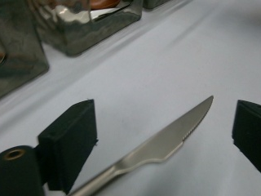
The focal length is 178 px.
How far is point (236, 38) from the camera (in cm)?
28.8
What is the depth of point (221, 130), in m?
0.166
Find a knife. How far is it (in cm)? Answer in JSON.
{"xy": [168, 138], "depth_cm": 15.1}
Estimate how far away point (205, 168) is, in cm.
14.0
